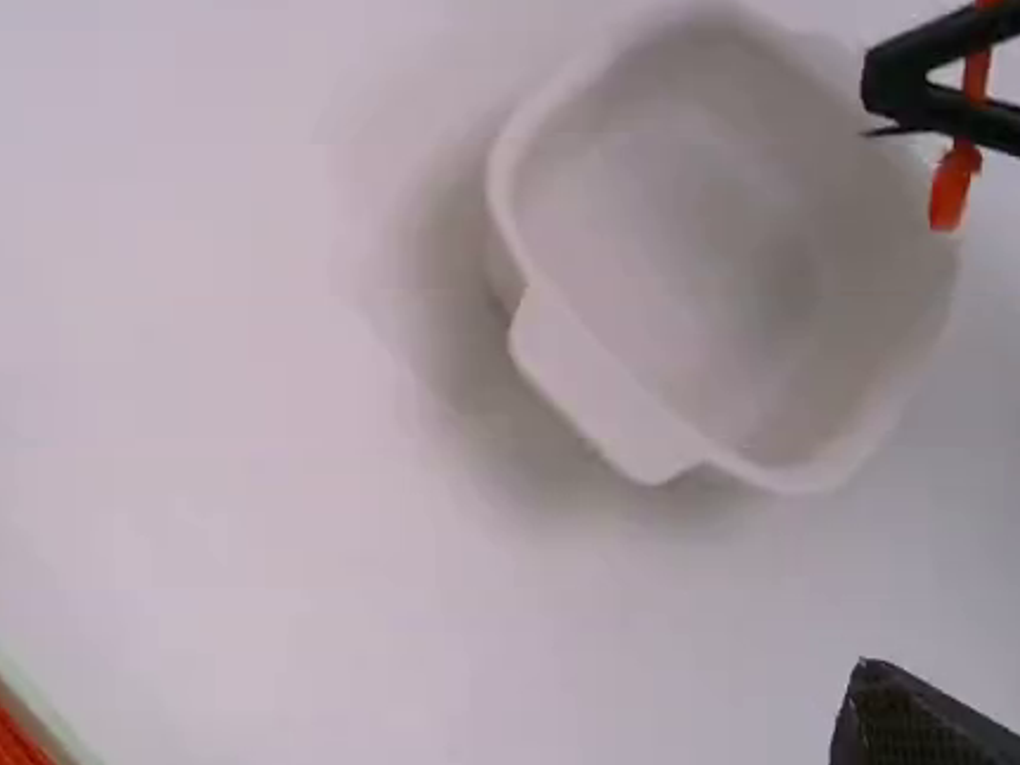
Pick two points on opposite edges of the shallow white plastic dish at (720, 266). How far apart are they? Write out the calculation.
Real span ≈ 15.2 cm
Edge pixels: (580, 59), (856, 465)
Span in the image = √((856 − 580)² + (465 − 59)²) = 491 px
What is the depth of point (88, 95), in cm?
26.8
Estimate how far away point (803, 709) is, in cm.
26.8
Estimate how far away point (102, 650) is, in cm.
20.3
